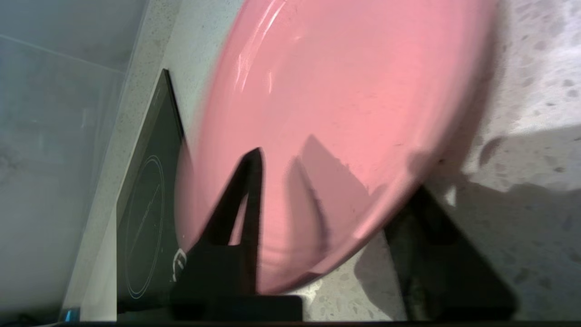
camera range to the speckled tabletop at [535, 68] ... 9 centimetres
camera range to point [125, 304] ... 41 centimetres
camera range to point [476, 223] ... 10 centimetres
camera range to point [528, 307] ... 8 centimetres
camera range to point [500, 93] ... 10 centimetres
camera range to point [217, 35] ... 32 centimetres
